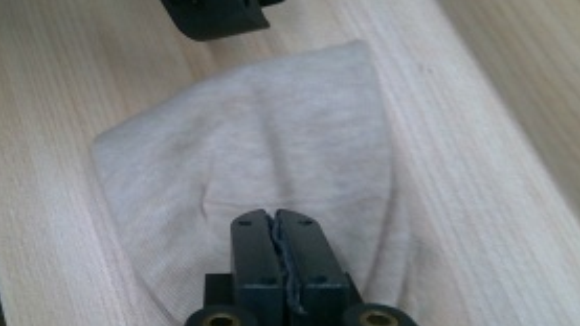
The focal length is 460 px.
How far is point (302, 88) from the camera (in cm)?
14.9
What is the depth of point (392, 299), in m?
0.12
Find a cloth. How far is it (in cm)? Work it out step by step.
Pixel: (266, 138)
Endpoints: (118, 229), (392, 169)
Size in pixels = √((392 - 118)² + (229 - 169)²) = 280 px
Physical size ≈ 8.7 cm
Depth = focal length · physical size / size in pixels = 460 · 8.7 / 280 = 14.3 cm
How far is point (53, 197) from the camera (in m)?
0.15
